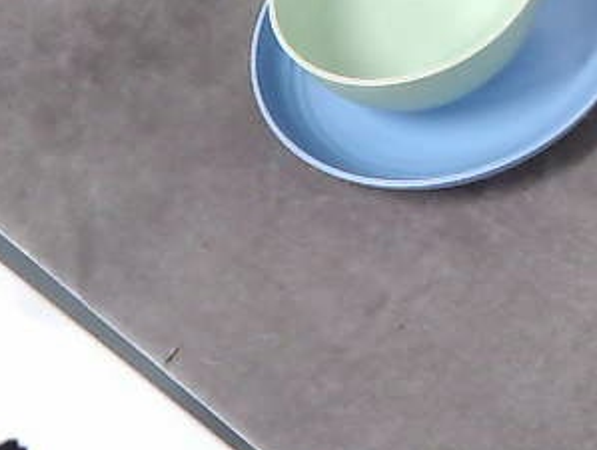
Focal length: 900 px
Along the camera's viewing axis, the blue plate located at 584,33 is 0.431 m out.
Between the surface at 406,289 and the surface at 54,197, the lens is nearest to the surface at 406,289.
From the viewpoint of this photo, the surface at 586,185 is 0.399 m away.
From the lens, the surface at 366,373 is about 0.396 m away.
The depth at the surface at 428,129 is 0.441 m.
From the viewpoint of this photo, the surface at 42,3 is 0.603 m away.
The depth of the surface at 60,119 is 0.544 m.
